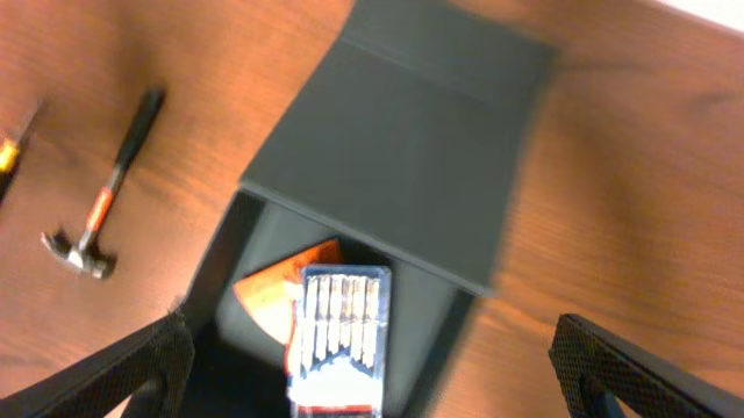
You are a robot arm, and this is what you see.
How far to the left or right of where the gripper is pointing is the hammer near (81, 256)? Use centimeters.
26.2 centimeters left.
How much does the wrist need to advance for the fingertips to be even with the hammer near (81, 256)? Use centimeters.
21.7 centimeters.
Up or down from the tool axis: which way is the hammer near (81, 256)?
Down.
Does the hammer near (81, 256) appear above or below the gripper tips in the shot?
Above.
